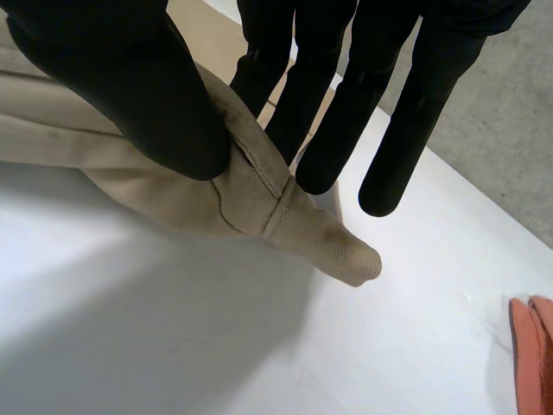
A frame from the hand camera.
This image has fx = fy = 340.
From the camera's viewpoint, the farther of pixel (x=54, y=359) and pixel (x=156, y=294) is pixel (x=156, y=294).
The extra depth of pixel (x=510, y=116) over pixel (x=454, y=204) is 9.1 cm.
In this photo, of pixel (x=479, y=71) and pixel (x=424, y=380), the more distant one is pixel (x=479, y=71).
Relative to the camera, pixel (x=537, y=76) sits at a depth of 50.3 cm.
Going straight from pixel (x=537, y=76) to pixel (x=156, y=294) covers 61.4 cm.
